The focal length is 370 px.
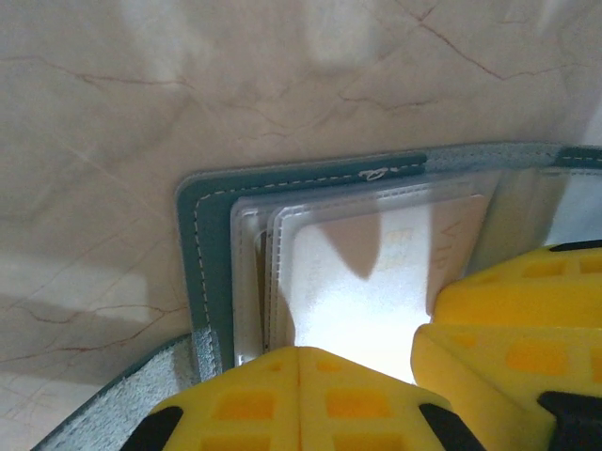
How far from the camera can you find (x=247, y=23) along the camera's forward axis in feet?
0.200

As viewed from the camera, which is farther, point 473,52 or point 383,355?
point 383,355

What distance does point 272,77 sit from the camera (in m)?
0.067

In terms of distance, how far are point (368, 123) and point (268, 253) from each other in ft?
0.115

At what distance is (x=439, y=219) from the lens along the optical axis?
0.091 metres

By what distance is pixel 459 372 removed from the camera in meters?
0.074

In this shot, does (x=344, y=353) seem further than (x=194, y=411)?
Yes

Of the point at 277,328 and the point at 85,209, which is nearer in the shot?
the point at 85,209

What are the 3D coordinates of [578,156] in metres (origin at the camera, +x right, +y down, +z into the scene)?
(0.079, -0.020, 0.102)

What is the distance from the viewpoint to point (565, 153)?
0.100 meters

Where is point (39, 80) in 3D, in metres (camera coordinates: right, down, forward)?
(-0.038, -0.022, 0.054)

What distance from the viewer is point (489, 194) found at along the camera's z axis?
0.096 m

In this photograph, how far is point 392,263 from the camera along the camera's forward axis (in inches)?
3.61

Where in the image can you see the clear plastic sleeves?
(249,272)

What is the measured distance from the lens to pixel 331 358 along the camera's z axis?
81mm

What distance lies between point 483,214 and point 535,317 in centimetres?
2.9

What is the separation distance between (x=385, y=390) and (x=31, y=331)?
7.0 cm

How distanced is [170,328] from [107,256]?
25mm
